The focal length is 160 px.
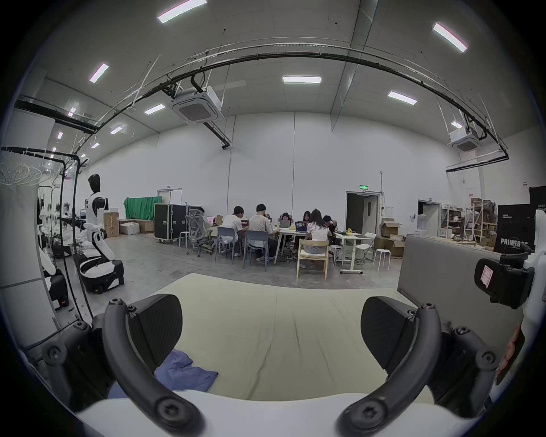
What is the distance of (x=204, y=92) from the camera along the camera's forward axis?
7.536ft

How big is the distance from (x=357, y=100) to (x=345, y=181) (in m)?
3.304

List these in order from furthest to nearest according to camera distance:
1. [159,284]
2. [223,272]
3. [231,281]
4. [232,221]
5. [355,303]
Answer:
[232,221] > [223,272] > [159,284] > [231,281] > [355,303]

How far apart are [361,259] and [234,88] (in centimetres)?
694.4

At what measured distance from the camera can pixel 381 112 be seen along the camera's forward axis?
4.764m

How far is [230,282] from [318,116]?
7.048 meters

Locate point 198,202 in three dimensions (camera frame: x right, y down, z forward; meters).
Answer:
(-3.260, -0.722, 6.541)

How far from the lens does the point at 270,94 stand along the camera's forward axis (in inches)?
188.97

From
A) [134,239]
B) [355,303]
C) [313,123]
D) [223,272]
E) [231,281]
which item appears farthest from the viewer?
[313,123]

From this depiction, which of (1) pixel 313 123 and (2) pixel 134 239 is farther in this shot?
(1) pixel 313 123

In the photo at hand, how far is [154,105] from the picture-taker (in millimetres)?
4346

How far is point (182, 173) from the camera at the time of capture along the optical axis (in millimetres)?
6616

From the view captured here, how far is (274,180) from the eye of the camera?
6.111 metres

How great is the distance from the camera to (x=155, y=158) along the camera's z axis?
683.5 cm

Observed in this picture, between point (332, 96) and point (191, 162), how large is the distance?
650.1 centimetres

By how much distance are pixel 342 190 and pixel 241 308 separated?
5.891m

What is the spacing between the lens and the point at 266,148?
20.072ft

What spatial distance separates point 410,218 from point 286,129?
661.0 cm

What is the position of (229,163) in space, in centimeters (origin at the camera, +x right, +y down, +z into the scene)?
(-181.6, -233.6, 631.9)

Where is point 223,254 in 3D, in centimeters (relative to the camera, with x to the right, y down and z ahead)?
(-132.3, 94.4, 414.7)

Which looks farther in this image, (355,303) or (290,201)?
(290,201)

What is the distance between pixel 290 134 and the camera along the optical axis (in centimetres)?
598.2

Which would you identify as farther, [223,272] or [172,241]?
[172,241]
